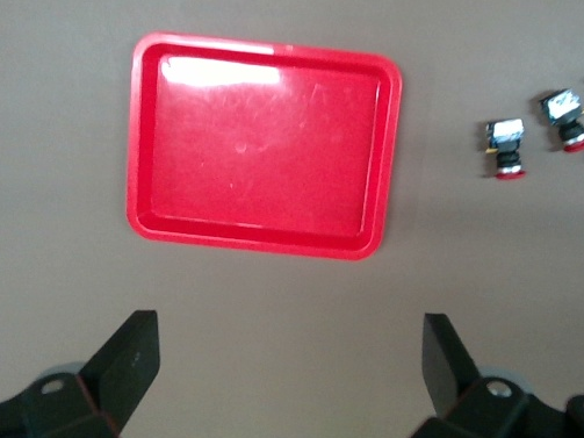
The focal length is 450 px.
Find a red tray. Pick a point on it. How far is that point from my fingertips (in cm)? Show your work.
Where the fingertips would meet: pixel (291, 340), depth ≈ 16.4 cm
Red tray: pixel (262, 141), depth ≈ 59.5 cm
Forward = object depth − fingertip depth = 59.5 − 16.4 = 43.1 cm
Right of the fingertips ≈ -6.4 cm
Down from the fingertips ≈ -10.0 cm
Total distance = √(forward² + right² + down²) = √(43.1² + (-6.4)² + (-10.0)²) = 44.7 cm
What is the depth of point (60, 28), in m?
0.57
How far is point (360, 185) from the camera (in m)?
0.61
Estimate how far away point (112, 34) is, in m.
0.57
